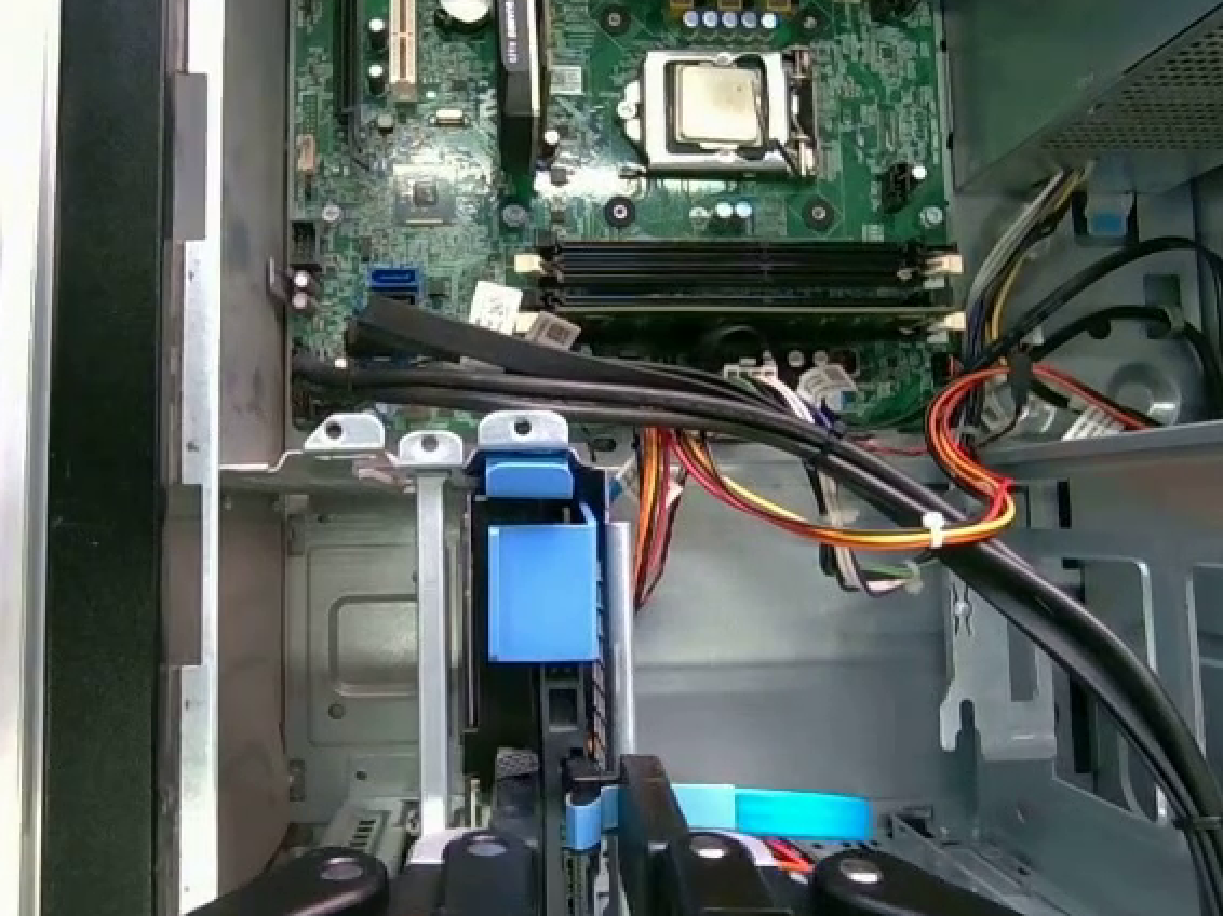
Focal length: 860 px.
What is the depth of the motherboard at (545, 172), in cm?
32.3
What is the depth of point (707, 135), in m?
0.31
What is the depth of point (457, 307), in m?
0.31
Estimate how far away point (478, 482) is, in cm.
17.1
